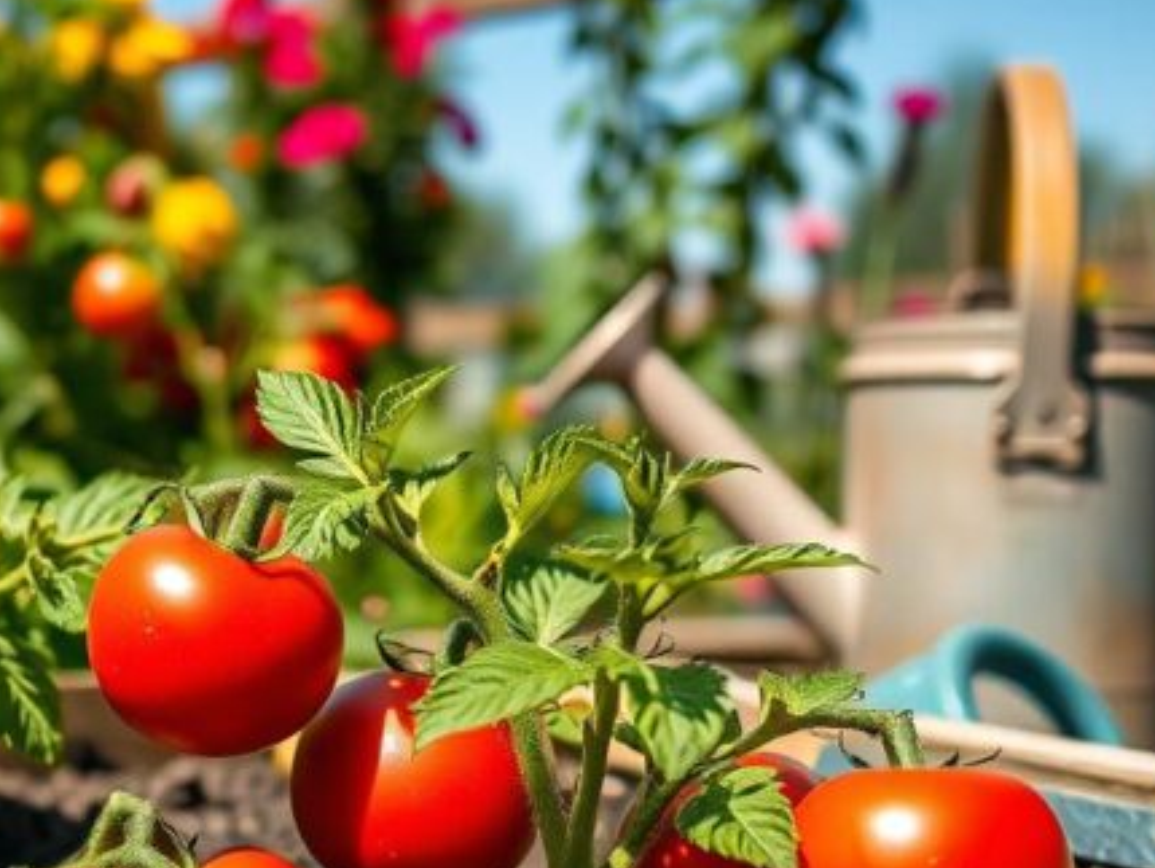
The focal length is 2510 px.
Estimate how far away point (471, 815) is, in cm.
68.4
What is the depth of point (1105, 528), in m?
1.163
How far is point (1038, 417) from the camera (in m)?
1.135
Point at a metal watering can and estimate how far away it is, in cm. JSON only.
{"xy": [981, 463], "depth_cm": 117.5}
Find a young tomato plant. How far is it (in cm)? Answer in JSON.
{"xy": [576, 643], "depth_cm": 66.1}
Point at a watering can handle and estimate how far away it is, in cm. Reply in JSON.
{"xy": [1032, 262], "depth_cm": 107.9}
